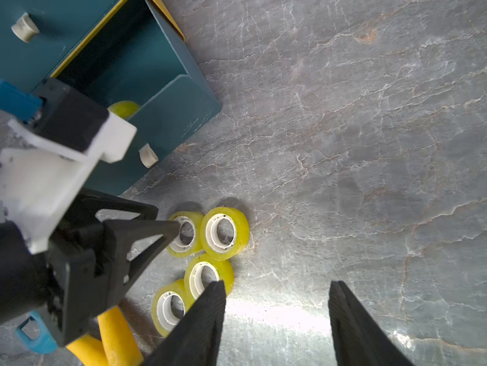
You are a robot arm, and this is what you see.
Question: Must the jaws be moved left so they line up with the open bottom drawer at pixel (177, 104)? Write 1 for yes and 0 for no.
Answer: 1

